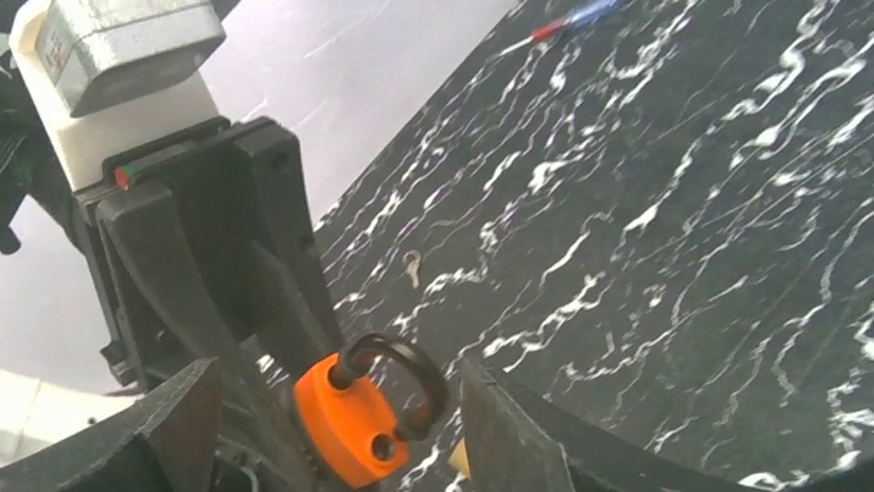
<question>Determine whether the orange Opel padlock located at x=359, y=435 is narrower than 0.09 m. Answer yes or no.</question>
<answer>Yes.</answer>
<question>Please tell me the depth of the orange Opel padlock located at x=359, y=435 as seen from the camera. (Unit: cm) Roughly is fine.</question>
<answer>20</answer>
